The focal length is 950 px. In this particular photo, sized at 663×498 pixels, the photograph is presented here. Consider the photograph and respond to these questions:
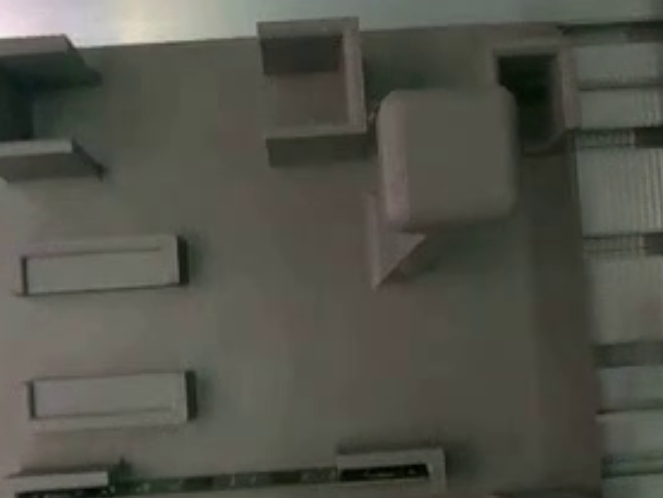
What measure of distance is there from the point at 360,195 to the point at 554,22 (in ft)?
0.32

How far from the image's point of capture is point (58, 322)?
0.33m

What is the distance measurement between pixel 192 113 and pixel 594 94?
0.482 feet

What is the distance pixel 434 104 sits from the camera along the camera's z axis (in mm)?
203

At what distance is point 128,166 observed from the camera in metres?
0.34

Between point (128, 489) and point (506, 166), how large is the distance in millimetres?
188

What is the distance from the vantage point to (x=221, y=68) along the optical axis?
342 millimetres

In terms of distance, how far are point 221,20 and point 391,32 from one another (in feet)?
0.20

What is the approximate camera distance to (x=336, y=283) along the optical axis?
33.4 cm

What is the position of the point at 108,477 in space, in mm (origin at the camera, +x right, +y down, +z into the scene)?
(-73, 75, 305)

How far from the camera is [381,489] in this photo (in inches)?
12.29

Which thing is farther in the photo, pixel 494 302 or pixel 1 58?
pixel 494 302

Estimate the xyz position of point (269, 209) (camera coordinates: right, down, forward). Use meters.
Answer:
(-0.022, -0.014, 0.337)

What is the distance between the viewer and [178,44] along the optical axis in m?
0.34

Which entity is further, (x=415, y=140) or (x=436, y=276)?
(x=436, y=276)

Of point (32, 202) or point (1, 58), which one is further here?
point (32, 202)

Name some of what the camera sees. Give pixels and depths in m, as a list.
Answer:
- grey fixture plate [288, 329]: 0.332 m

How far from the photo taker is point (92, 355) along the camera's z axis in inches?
12.92
